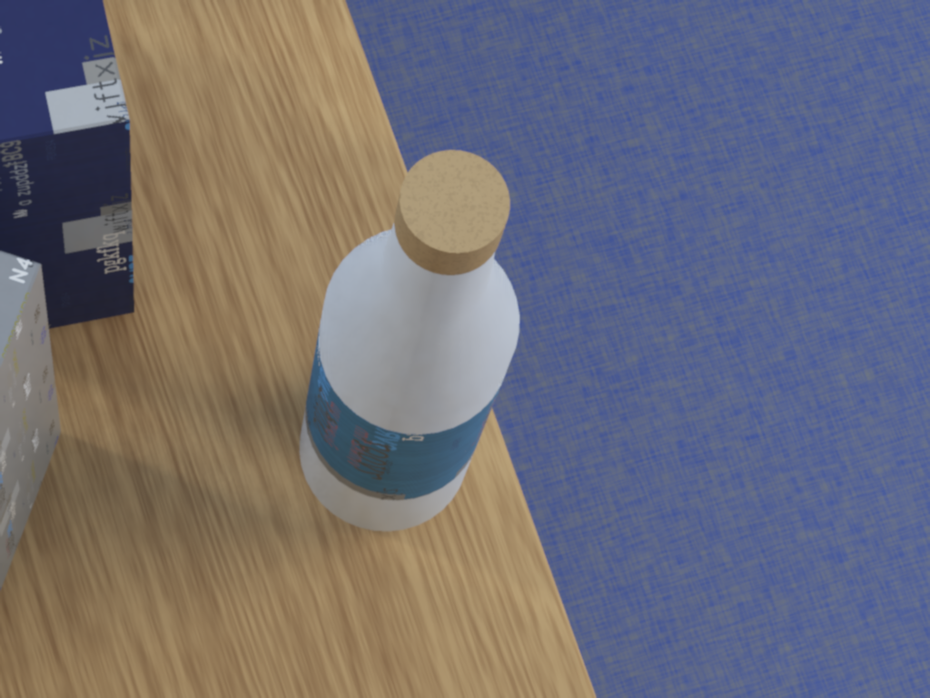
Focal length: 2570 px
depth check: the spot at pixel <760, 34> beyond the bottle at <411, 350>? yes
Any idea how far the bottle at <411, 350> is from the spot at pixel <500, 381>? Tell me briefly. Approximately 50 mm.
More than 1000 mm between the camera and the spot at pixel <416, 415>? no
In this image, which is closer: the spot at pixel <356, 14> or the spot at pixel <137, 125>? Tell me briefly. It looks like the spot at pixel <137, 125> is nearer.
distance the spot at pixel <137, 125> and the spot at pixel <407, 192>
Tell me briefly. About 271 mm.
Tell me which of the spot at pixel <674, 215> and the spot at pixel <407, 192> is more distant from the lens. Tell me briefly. Farther: the spot at pixel <674, 215>
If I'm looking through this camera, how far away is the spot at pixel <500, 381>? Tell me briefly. The depth is 791 mm.
